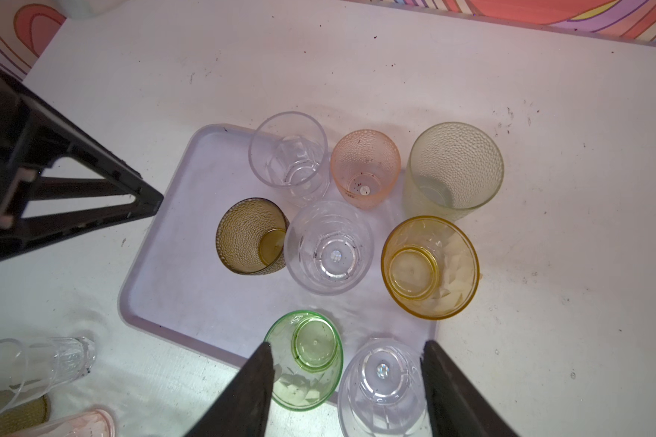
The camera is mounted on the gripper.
How far must the end effector move forward until its tips are level with the tray @ (210, 308)?
A. 0.72 meters
B. 0.17 meters
C. 0.44 meters
D. 0.27 meters

B

The gripper must shift which way to line up with the tray @ (210, 308), left or right?
A. left
B. right

A

